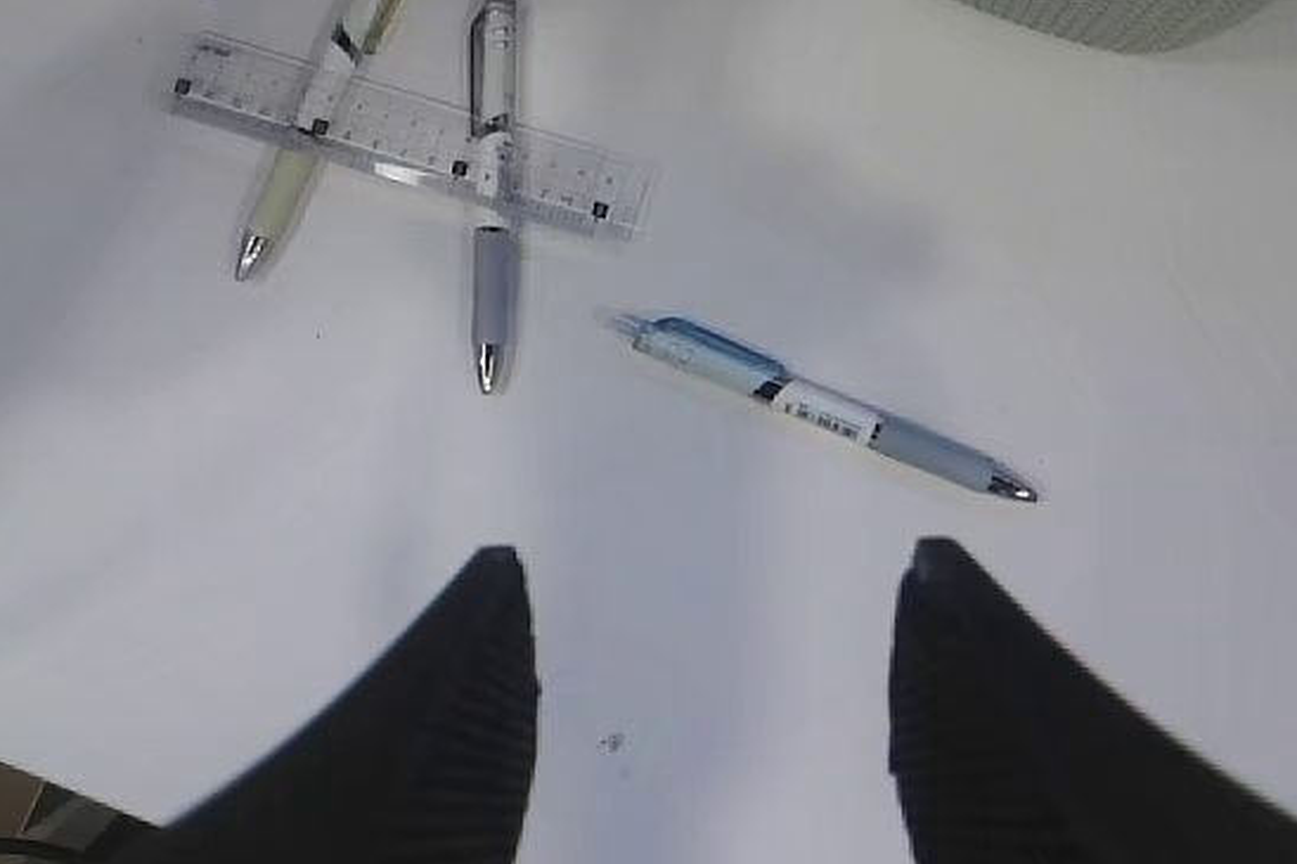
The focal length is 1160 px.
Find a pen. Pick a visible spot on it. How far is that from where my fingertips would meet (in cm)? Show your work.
Where the fingertips would meet: at (703, 575), depth ≈ 12.1 cm
Pen: at (680, 342), depth ≈ 37.8 cm
Forward = object depth - fingertip depth = 37.8 - 12.1 = 25.7 cm
Right of the fingertips ≈ -1.0 cm
Down from the fingertips ≈ -2.2 cm
Distance = √(forward² + right² + down²) = √(25.7² + (-1.0)² + (-2.2)²) = 25.8 cm
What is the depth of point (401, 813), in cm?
7.4
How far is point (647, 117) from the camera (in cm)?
40.4
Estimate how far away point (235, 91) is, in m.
0.403
